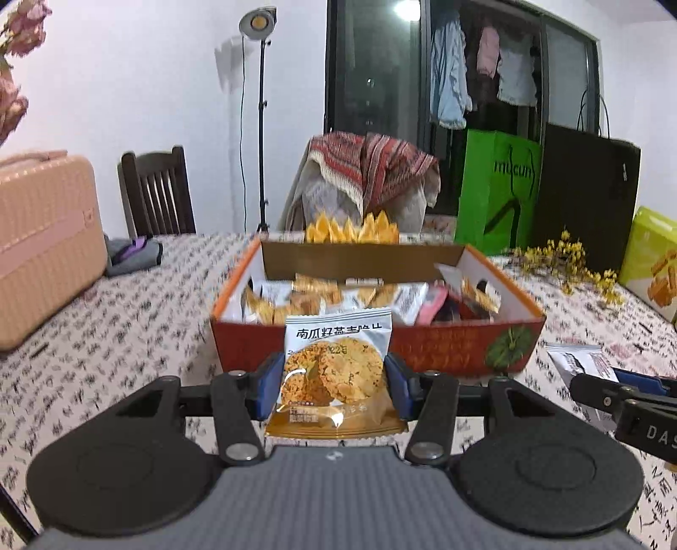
Is the point at (323,386) located more distant from the camera compared to the point at (584,310)?
Options: Yes | No
No
Tell me how much more distant the point at (347,30) is than the point at (306,366).
Options: 219.7 centimeters | 142.0 centimeters
142.0 centimeters
How far back from the lens is the point at (278,24)?
Options: 600.7 centimeters | 138.8 centimeters | 288.7 centimeters | 66.7 centimeters
138.8 centimeters
How much distance lies between the point at (103,336) and the point at (323,386), point to point?
Options: 63.9 centimeters | 35.3 centimeters
35.3 centimeters
